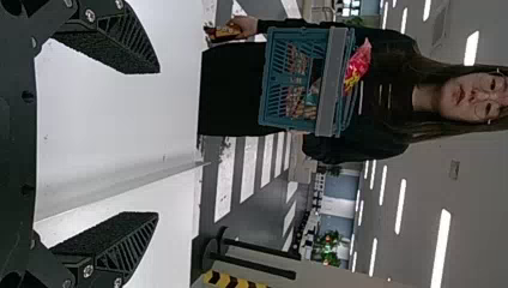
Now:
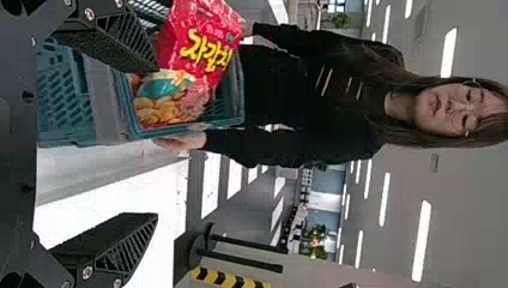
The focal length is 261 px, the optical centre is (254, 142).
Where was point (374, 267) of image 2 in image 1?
[389, 275]
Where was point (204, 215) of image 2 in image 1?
[217, 219]
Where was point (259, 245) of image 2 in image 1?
[271, 250]
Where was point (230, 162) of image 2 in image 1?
[244, 167]
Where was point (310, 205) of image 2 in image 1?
[323, 211]
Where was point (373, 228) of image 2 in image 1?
[388, 235]
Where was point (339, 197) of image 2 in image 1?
[353, 203]
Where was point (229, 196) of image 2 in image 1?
[242, 200]
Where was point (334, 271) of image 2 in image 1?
[349, 279]
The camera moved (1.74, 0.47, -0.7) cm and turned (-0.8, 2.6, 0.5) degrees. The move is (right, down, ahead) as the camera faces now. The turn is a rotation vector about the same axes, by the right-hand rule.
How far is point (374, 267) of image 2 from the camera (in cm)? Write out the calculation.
In image 1: (389, 275)
Lens distortion: small
Without the rotation = (389, 275) rotated by (0.8, -2.6, -0.5) degrees = (375, 266)
Parallax in x = 375 − 374 = 1 px, too small to triangulate
Estimated depth ≈ 630.8 cm
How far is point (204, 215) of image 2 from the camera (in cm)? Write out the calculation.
In image 1: (217, 219)
Lens distortion: small
Without the rotation = (217, 219) rotated by (0.8, -2.6, -0.5) degrees = (206, 216)
Parallax in x = 206 − 204 = 2 px, too small to triangulate
Estimated depth ≈ 275.4 cm
